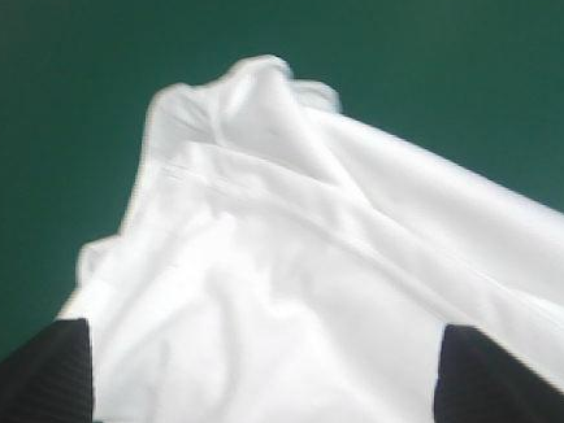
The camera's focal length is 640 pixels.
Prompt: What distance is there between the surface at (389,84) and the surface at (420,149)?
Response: 0.038m

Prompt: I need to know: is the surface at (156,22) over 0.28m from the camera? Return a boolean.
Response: True

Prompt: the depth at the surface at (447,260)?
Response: 0.272m

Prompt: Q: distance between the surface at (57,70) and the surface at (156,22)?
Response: 0.091m

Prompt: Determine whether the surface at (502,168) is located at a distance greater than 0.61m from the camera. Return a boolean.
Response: False

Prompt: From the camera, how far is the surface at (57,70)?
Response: 0.450m

